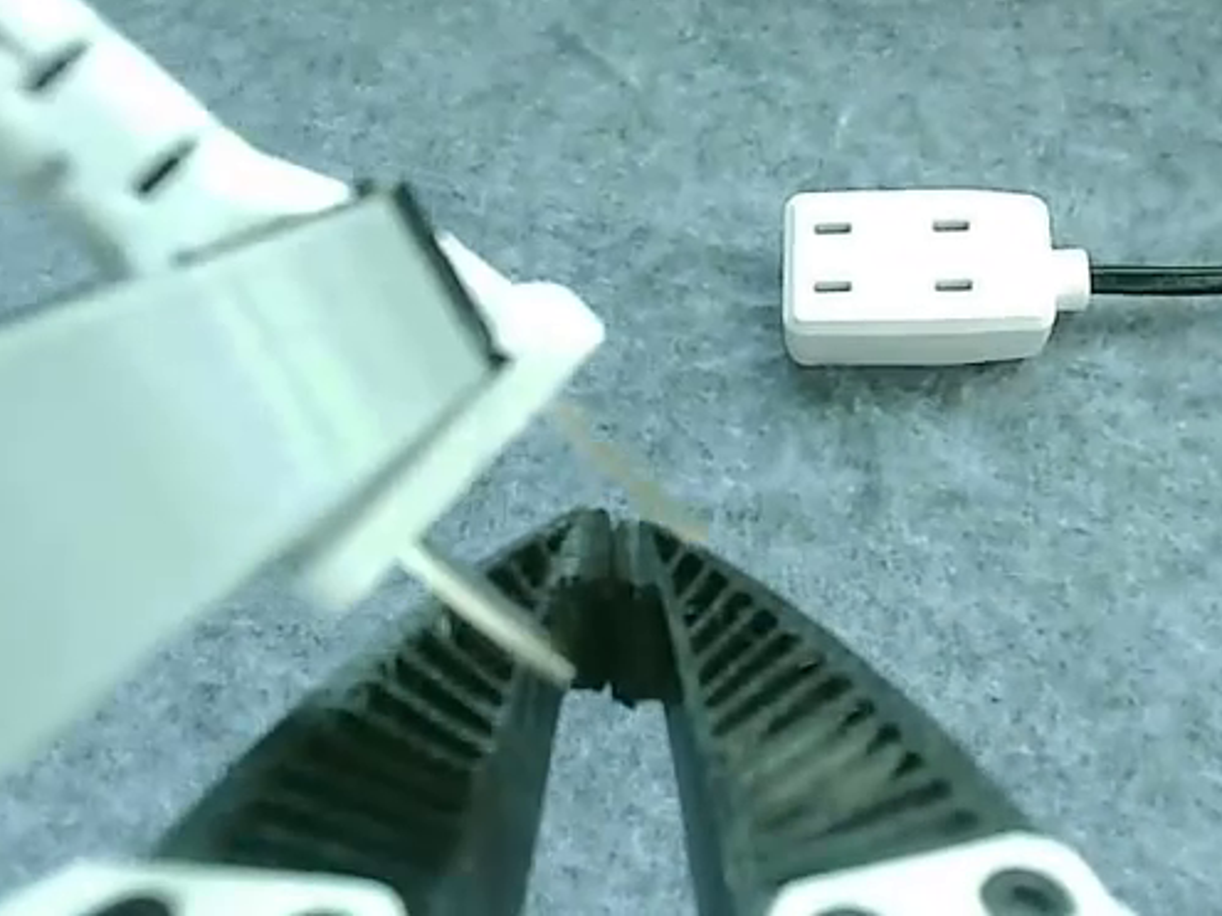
Operator: Quick check: the socket wider than 1.4 centimetres? Answer yes or no.
Robot: yes
Operator: What is the real-world size of the socket at its longest?
Robot: about 5.7 centimetres
Operator: What distance separates the socket from the camera?
Robot: about 20.4 centimetres
